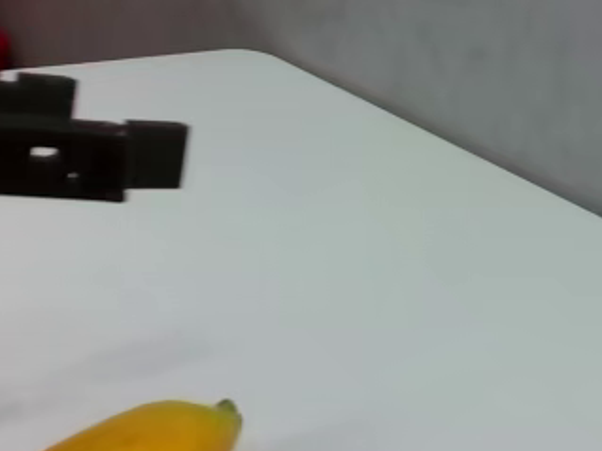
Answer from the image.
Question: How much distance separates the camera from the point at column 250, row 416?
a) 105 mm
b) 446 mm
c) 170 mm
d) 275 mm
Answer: b

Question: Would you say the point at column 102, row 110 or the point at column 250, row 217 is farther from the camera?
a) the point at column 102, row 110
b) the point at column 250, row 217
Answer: a

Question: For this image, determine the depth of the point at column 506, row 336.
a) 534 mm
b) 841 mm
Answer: a

